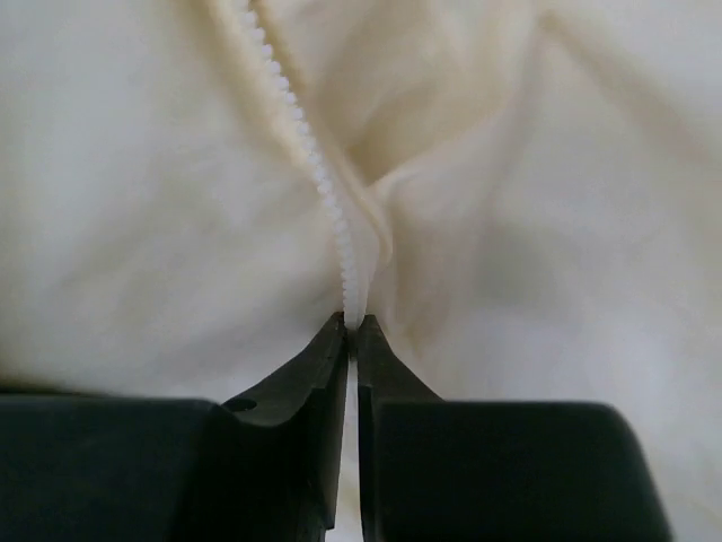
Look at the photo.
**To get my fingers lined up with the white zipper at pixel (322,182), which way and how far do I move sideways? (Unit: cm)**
Left by 1.0 cm

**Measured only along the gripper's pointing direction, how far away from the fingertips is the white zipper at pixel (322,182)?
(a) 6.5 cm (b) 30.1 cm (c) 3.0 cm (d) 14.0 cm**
(c)

